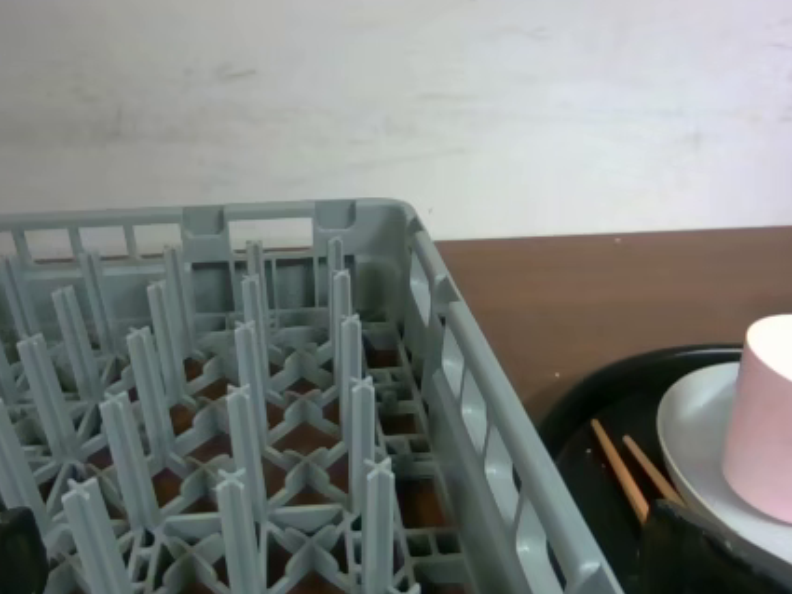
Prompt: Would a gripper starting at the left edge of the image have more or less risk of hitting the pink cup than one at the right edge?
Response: less

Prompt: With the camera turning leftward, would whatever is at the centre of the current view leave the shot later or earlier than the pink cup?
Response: later

